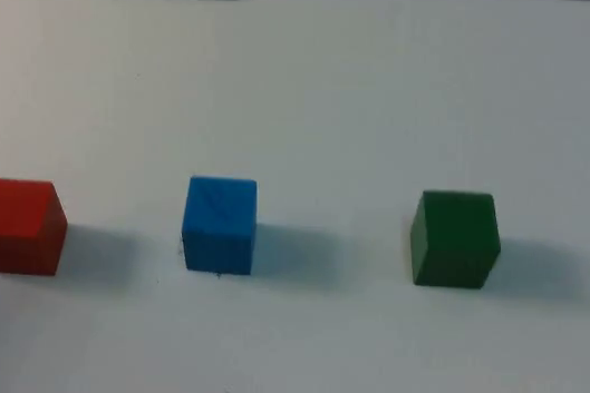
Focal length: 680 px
(1) If the robot grabbed the blue cube at (219, 216) when it meant to grab the green cube at (454, 228), did it err to the left or right?
Solution: left
(2) To wedge a folded napkin into the gap between the green cube at (454, 228) and the blue cube at (219, 216), which side of the blue cube at (219, 216) should it go against, from the camera's view: left or right?
Solution: right
(3) Would someone who claims the red cube at (18, 225) lies left of the image centre be mistaken?
Solution: no
